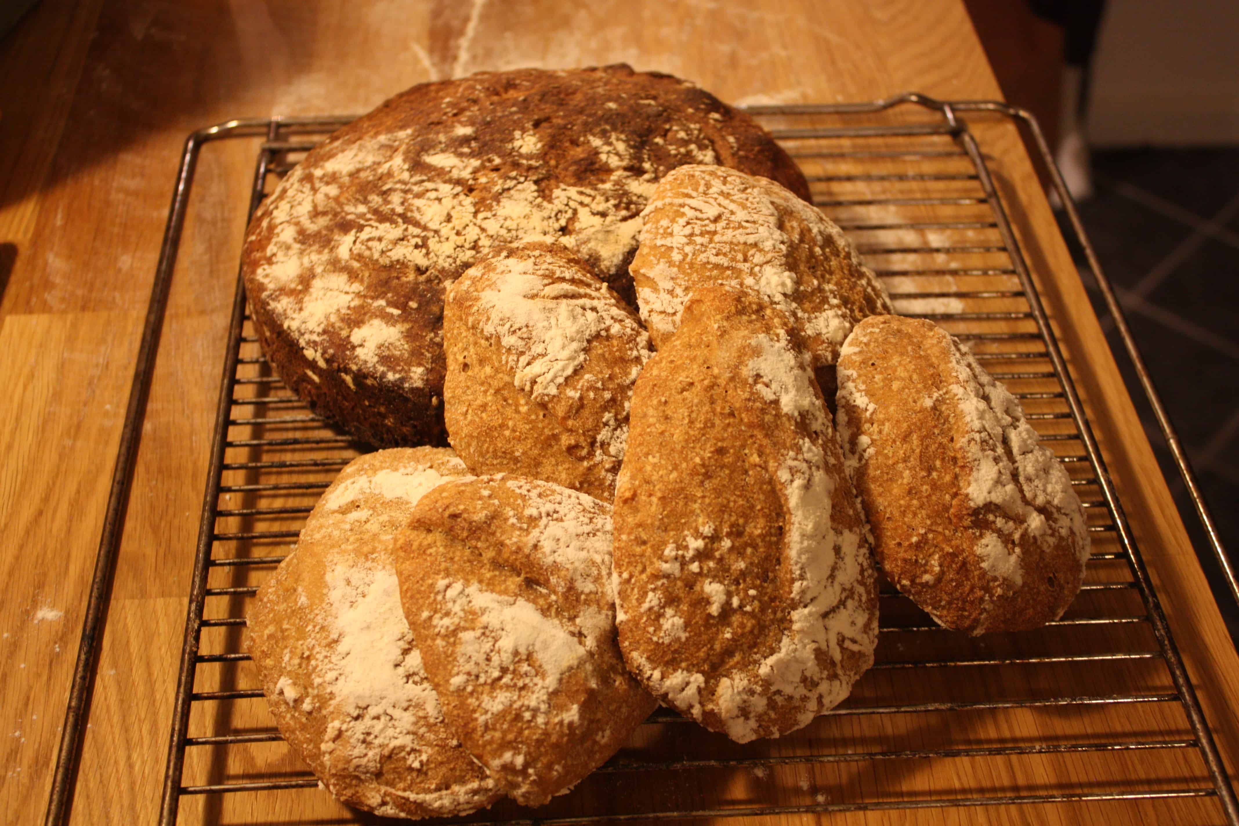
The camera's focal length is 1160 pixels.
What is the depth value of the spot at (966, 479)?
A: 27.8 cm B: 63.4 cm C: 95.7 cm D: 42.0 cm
D
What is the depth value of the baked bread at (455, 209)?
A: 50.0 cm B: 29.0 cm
A
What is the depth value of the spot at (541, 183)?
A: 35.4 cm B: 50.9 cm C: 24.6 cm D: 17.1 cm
B
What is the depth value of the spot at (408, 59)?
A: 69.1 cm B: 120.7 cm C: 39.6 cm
A
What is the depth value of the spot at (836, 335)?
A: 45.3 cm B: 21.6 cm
A
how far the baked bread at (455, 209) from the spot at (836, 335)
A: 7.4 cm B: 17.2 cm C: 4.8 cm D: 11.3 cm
B
